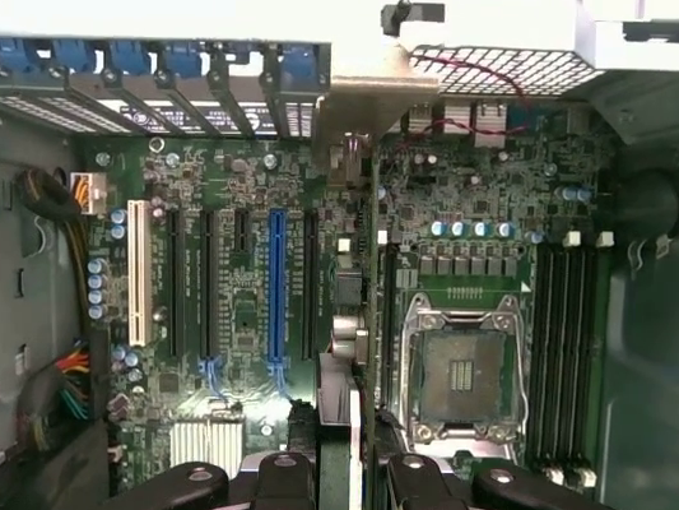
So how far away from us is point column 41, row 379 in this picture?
~0.243 meters
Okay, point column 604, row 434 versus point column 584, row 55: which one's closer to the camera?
Point column 584, row 55
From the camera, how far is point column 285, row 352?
~0.305 meters
